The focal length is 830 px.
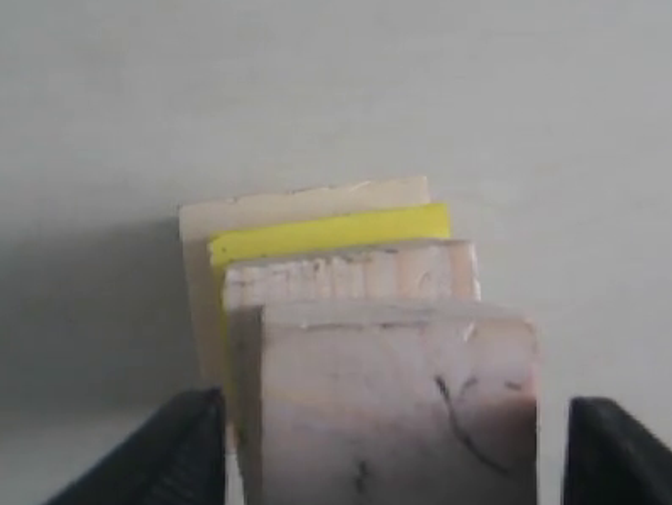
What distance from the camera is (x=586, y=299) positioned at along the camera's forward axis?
35.5cm

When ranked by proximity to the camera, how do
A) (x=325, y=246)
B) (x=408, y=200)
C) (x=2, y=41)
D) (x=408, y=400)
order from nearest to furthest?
(x=408, y=400)
(x=325, y=246)
(x=408, y=200)
(x=2, y=41)

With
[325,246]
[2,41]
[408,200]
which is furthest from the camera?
[2,41]

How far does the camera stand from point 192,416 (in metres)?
0.107

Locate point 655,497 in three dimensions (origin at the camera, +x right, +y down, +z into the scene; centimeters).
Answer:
(3.4, 2.6, 8.7)

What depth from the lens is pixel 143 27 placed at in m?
0.340

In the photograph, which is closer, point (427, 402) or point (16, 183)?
point (427, 402)

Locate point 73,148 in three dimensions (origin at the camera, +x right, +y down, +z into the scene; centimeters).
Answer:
(-10.3, -4.1, 33.9)

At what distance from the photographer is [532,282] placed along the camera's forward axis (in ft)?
1.159

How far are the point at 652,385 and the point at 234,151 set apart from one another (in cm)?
20.6

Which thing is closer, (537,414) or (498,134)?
(537,414)

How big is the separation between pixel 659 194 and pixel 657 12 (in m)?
0.079

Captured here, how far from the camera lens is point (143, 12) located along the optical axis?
1.116 ft

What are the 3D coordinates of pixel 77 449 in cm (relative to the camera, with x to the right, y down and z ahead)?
(-10.1, 7.7, 34.1)

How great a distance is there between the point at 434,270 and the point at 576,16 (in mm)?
236

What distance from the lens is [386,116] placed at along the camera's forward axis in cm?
34.8

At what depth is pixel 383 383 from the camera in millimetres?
119

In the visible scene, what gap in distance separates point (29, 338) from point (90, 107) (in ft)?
0.307

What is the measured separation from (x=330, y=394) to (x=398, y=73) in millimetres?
249

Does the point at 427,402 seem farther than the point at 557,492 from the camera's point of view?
No

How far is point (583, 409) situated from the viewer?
111mm

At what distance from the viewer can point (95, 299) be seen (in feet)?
1.117

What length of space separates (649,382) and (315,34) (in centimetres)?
20.7
